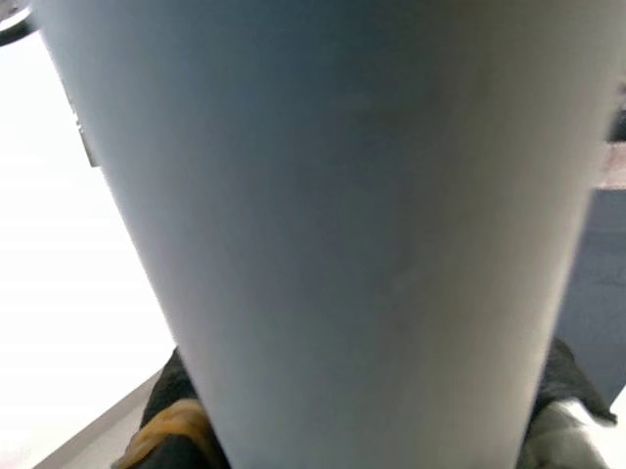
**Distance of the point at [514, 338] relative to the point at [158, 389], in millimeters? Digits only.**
60

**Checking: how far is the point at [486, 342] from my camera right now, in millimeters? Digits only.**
58

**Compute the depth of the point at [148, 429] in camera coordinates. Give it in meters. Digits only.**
0.063

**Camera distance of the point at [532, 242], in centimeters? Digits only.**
5.4

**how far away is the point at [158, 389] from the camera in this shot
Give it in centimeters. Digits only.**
7.0

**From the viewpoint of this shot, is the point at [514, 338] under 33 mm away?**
No.

